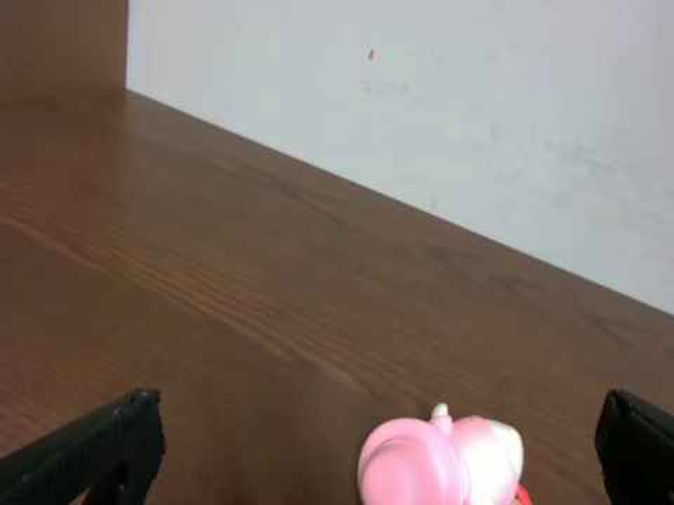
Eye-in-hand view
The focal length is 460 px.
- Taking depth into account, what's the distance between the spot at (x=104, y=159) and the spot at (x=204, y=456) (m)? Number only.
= 0.387
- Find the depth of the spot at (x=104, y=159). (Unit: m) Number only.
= 0.526
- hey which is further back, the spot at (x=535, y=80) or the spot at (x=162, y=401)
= spot at (x=535, y=80)
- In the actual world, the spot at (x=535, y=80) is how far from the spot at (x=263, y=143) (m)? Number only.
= 0.381
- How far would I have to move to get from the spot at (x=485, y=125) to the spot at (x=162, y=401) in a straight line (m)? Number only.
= 0.469
